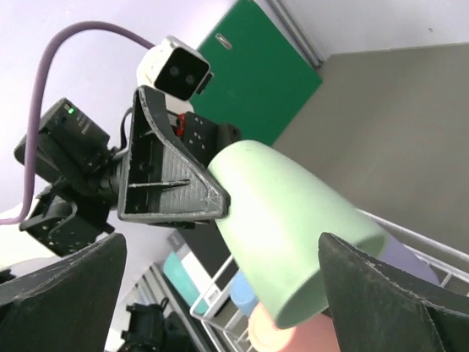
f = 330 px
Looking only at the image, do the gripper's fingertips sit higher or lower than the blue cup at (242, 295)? higher
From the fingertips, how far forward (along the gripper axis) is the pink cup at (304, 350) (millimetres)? 11 mm
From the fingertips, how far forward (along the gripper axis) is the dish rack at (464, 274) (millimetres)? 83 mm
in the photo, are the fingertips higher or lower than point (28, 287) higher
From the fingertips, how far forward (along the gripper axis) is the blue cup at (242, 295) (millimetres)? 90 mm
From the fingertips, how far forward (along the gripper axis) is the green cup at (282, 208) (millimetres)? 28 mm
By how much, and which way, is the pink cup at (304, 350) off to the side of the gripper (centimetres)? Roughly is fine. right 8 cm
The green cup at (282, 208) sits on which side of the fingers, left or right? right
